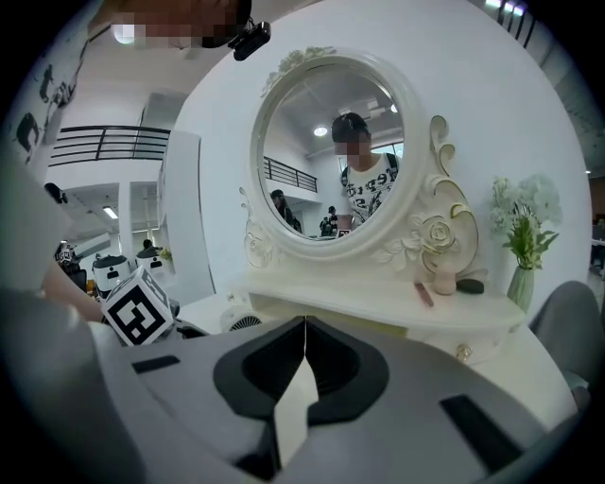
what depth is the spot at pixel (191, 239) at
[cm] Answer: Close to 89.0 centimetres.
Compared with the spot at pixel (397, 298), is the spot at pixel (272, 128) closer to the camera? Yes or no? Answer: no
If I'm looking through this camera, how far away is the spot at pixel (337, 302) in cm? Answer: It's about 23.4 centimetres away.
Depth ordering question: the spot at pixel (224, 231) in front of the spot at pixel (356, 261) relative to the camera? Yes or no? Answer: no
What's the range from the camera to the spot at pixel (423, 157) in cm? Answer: 19.4 centimetres.
